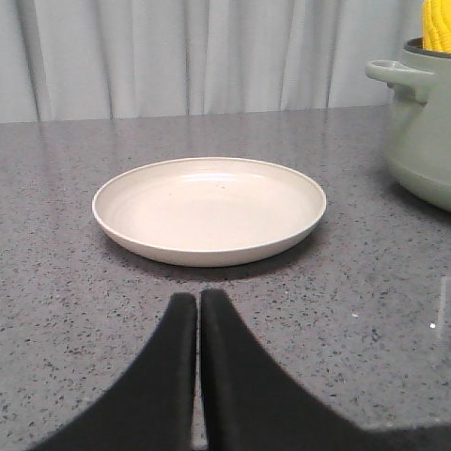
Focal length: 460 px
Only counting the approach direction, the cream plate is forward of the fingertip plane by 29 cm.
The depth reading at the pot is 37 cm.
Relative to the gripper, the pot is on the right.
